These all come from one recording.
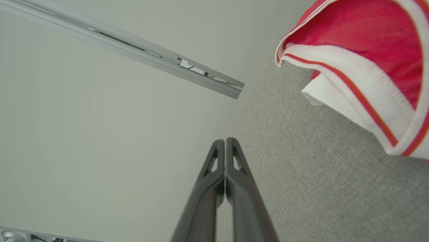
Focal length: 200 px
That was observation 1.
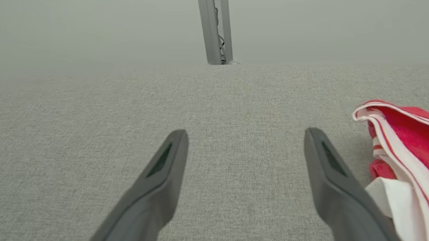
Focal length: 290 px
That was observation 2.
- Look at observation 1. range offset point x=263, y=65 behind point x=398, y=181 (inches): 9.2
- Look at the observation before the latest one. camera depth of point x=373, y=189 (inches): 5.0
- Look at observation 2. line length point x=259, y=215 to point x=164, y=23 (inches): 22.9
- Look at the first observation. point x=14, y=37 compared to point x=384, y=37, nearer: point x=384, y=37
